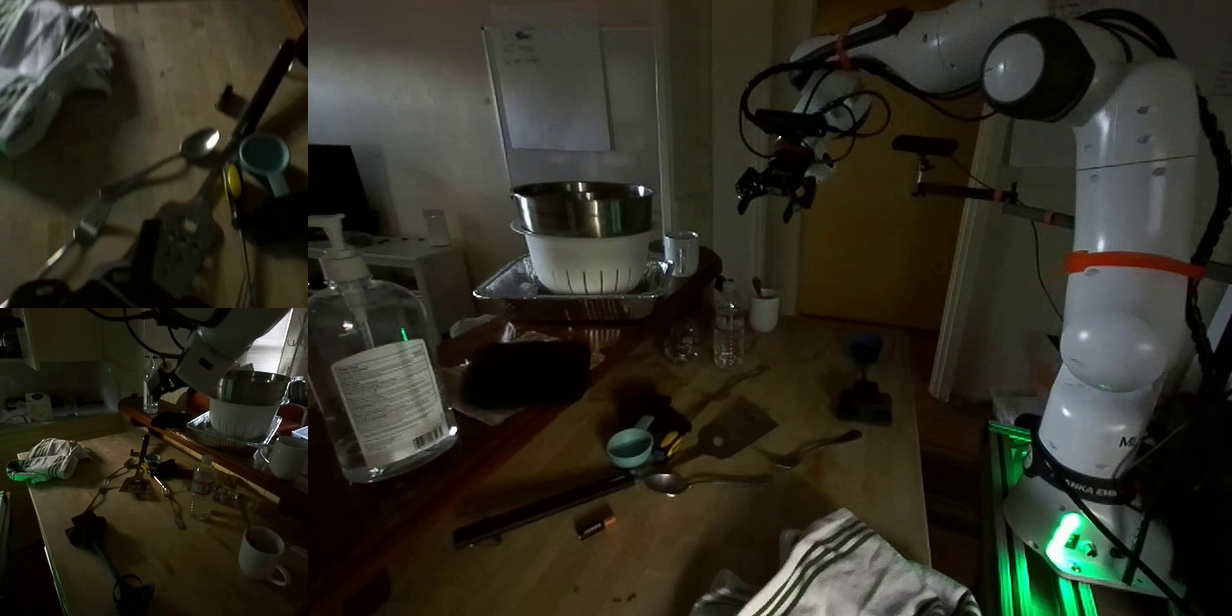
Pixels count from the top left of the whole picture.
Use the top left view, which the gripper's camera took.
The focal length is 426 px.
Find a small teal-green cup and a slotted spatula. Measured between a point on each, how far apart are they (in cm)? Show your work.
Small teal-green cup: pixel (263, 154), depth ≈ 59.6 cm
Slotted spatula: pixel (202, 209), depth ≈ 57.9 cm
Difference across the image ≈ 11.6 cm
Depth difference = 59.6 - 57.9 = 1.7 cm
Straight-line distance = sqrt(difference across the image^2 + depth difference^2) = sqrt(11.6^2 + 1.7^2) = 11.7 cm
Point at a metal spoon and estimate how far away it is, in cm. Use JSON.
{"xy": [201, 144], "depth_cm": 63.5}
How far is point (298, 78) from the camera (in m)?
0.726
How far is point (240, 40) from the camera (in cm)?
76.9
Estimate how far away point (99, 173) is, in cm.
60.2
